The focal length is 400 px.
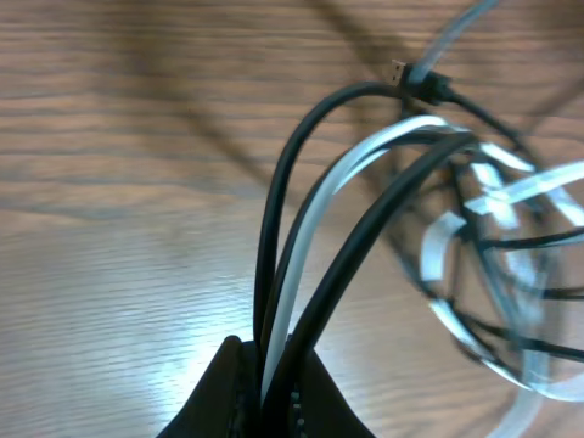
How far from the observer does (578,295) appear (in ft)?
1.033

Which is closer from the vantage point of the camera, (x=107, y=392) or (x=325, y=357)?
(x=107, y=392)

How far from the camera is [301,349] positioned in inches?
3.26

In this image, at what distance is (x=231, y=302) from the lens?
0.801ft

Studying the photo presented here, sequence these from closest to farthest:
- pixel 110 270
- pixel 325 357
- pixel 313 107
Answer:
pixel 110 270
pixel 313 107
pixel 325 357

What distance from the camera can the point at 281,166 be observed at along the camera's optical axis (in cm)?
23.9

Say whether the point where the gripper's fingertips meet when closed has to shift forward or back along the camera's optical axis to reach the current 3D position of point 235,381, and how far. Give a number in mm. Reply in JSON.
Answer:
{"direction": "back", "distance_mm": 23}

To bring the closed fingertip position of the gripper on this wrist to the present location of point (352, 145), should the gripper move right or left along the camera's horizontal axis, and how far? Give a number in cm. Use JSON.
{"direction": "right", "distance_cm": 4.4}

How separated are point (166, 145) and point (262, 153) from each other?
5.6 centimetres

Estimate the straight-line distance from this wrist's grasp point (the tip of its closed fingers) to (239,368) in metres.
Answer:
0.016

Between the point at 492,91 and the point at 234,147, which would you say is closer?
the point at 234,147

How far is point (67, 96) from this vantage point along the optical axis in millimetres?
206

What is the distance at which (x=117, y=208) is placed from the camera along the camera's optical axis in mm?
219

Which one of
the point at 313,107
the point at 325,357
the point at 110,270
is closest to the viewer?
the point at 110,270

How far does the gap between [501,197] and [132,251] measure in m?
0.248

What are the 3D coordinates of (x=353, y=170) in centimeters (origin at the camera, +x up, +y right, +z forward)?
(3.0, 3.8, 25.2)

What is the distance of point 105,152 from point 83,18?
7.1cm

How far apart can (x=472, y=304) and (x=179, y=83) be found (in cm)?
24.7

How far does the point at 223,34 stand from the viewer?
0.224 metres

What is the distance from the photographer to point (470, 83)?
271mm

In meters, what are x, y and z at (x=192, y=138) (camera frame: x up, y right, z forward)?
(0.047, -0.058, 0.226)

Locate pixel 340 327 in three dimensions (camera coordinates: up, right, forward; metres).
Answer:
(-0.073, 0.032, 0.267)

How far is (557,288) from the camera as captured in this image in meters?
0.307

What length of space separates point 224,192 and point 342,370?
0.476 feet

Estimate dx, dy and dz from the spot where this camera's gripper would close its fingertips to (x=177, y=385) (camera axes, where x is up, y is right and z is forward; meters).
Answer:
(-0.070, -0.065, 0.146)

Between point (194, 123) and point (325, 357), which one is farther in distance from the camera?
point (325, 357)

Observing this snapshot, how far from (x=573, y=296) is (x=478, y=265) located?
0.302 ft
